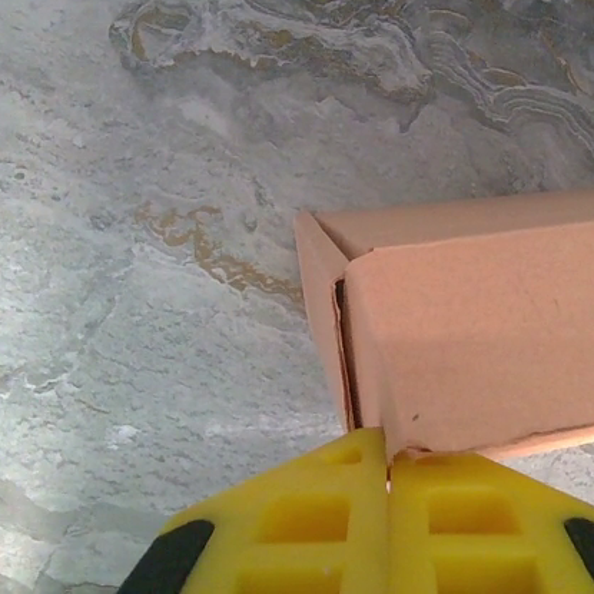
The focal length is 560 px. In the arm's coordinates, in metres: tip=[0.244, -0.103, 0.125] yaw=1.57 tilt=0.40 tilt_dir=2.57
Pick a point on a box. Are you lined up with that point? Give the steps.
Box: at (528, 322)
Spot straight below the gripper: (318, 318)
Error right in the image ≈ 0.025 m
Error up in the image ≈ 0.022 m
Image right, in the arm's axes = (cos(yaw), sin(yaw)) = (cos(1.57), sin(1.57)) = (0.001, 1.000)
Image up, in the arm's axes = (-sin(yaw), cos(yaw)) = (-1.000, 0.001)
Move = error right * image right + error up * image up = 0.025 * (0.001, 1.000) + 0.022 * (-1.000, 0.001) = (-0.022, 0.025) m
New position = tip + move = (0.244, -0.103) + (-0.022, 0.025) = (0.222, -0.078) m
Distance to move = sqrt((-0.022)^2 + 0.025^2) = 0.033 m
Lined up (within 0.02 m)? 0.033 >= 0.02, so no
